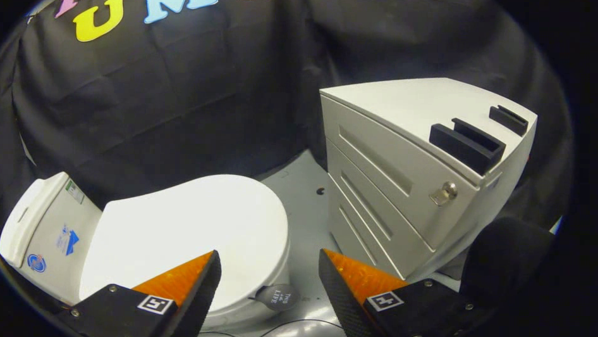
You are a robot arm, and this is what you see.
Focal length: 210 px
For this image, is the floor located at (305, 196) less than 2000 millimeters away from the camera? yes
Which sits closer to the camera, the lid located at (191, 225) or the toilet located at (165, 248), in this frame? toilet
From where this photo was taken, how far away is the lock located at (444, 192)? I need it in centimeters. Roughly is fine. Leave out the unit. 18
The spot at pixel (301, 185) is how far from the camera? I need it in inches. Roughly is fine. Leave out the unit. 40
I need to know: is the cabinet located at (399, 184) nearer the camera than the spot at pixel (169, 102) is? yes
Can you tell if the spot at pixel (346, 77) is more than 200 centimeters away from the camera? no
